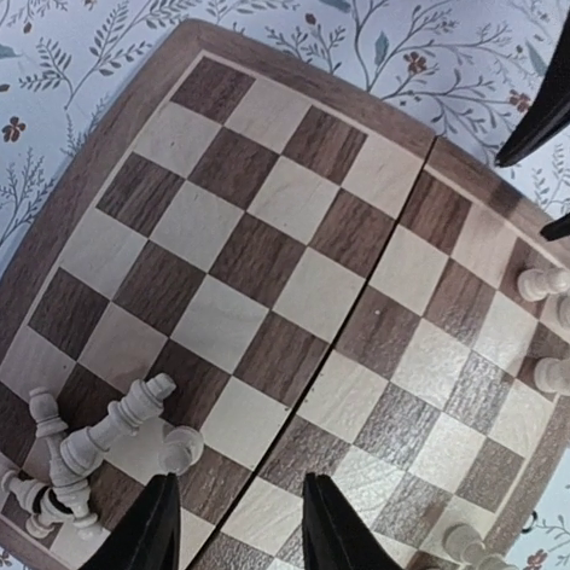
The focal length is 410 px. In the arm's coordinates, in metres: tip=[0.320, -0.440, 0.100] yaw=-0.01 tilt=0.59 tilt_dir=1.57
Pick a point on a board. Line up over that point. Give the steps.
Board: pixel (255, 242)
Spot straight below the gripper: (244, 435)
Error right in the picture ≈ 0.005 m
Error up in the picture ≈ 0.079 m
Picture right, in the arm's axes = (cos(yaw), sin(yaw)) = (cos(-0.01), sin(-0.01)) = (1.000, -0.010)
Picture up, in the arm's axes = (-sin(yaw), cos(yaw)) = (0.010, 1.000)
Move = error right * picture right + error up * picture up = 0.005 * (1.000, -0.010) + 0.079 * (0.010, 1.000) = (0.006, 0.079) m
Goal = tip + move = (0.320, -0.440) + (0.006, 0.079) = (0.326, -0.361) m
Length of the move = sqrt(0.006^2 + 0.079^2) = 0.079 m
Lined up already (within 0.02 m)? 0.079 >= 0.02, so no
